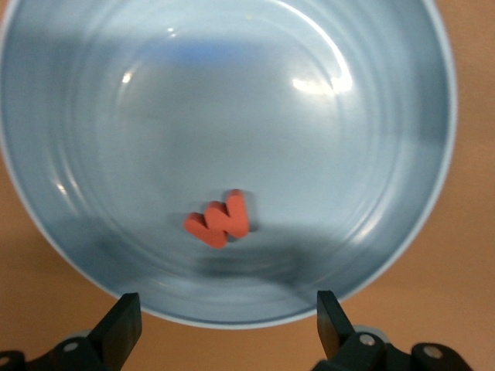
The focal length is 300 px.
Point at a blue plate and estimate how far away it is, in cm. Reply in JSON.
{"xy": [233, 93], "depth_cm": 14.2}
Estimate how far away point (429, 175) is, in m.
0.133
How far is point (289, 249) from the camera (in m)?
0.169
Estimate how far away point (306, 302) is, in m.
0.163
